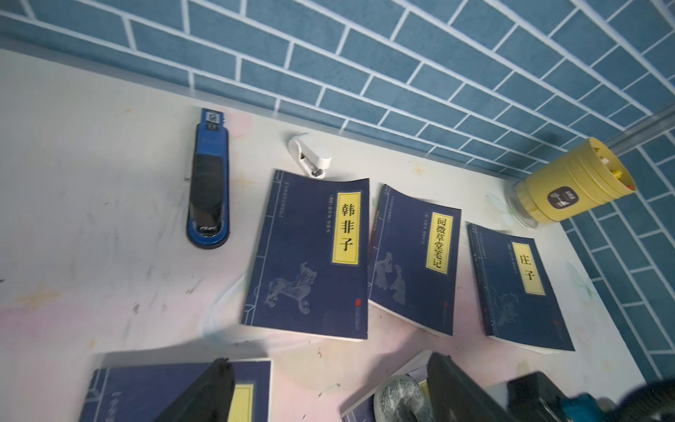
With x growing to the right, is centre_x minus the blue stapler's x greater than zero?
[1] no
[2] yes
2
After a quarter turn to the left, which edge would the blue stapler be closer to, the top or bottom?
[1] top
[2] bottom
2
